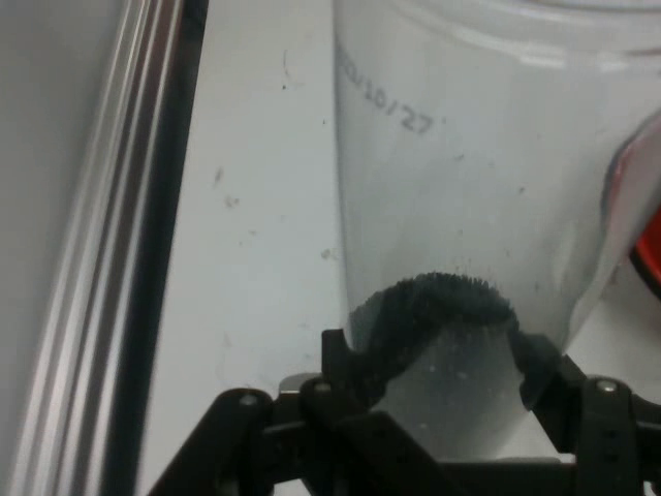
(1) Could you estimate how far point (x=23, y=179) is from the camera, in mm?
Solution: 642 mm.
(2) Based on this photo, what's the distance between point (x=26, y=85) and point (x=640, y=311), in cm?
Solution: 63.2 cm.
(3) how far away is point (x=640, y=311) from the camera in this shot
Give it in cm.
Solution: 32.4 cm.
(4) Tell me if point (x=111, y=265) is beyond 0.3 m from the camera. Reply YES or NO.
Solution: YES.
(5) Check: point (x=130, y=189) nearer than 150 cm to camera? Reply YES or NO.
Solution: YES.
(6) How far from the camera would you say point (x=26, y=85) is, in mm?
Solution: 674 mm.
